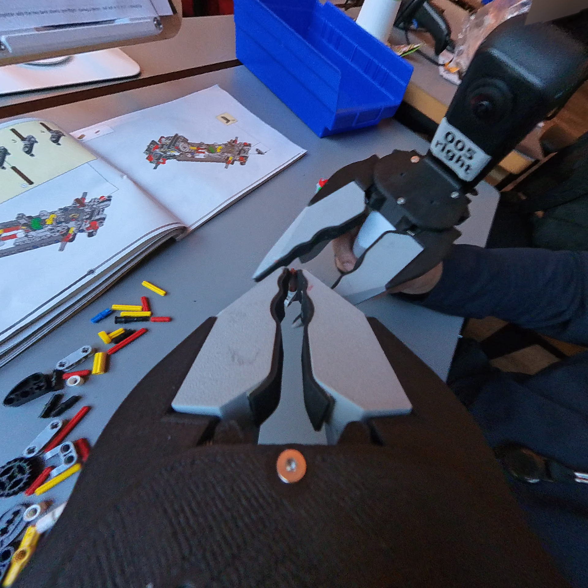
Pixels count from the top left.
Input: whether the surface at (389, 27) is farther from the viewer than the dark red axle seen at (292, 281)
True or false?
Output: true
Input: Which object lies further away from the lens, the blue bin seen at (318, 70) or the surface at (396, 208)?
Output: the blue bin seen at (318, 70)
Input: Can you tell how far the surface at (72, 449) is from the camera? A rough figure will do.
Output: about 6 inches
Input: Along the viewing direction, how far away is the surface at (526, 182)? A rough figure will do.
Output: about 42 inches
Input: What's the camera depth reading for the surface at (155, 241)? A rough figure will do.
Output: about 10 inches
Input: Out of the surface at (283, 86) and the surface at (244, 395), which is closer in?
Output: the surface at (244, 395)
